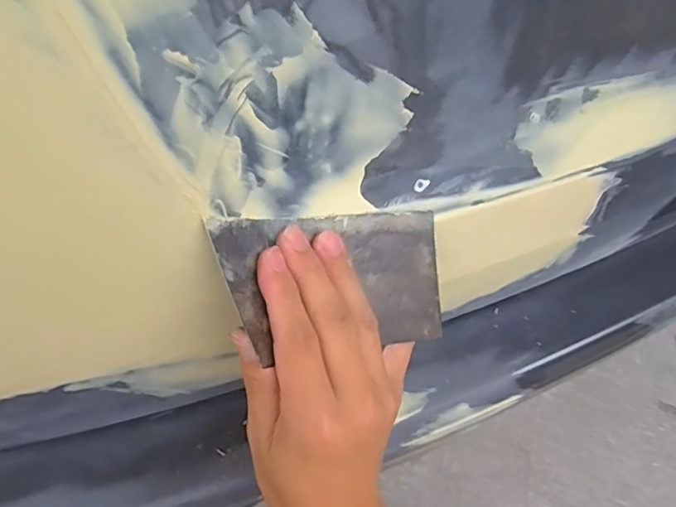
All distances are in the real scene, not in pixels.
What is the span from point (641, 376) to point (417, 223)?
1.016 m

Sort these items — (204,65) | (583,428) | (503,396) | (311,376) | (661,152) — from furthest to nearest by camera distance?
(583,428), (503,396), (661,152), (311,376), (204,65)

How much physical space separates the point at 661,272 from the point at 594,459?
0.586 metres

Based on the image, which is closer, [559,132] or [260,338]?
[260,338]

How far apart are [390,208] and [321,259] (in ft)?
0.192

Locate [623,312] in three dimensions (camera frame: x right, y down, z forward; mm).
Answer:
(258, 53, 486)

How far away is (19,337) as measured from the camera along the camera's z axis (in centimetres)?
28.7

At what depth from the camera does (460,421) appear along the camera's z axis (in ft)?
1.393

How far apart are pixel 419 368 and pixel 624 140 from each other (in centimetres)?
22.3

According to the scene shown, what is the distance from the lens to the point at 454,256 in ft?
1.156

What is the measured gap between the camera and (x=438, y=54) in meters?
0.282

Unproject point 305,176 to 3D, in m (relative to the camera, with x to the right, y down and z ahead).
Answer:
(-0.017, -0.040, 0.282)

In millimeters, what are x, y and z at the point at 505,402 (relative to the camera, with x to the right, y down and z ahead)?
(138, 122, 443)

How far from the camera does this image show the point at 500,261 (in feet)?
1.258

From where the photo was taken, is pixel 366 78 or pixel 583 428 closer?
pixel 366 78

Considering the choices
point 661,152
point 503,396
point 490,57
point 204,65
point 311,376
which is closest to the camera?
point 204,65

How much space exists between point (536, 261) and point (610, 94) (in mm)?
127

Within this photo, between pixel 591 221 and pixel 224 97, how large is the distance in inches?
11.37

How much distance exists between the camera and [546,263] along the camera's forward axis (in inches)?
16.60

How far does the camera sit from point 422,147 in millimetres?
308

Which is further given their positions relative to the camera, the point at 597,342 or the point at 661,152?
the point at 597,342

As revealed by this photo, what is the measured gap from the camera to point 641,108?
0.372 m

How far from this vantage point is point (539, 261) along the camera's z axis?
413 millimetres
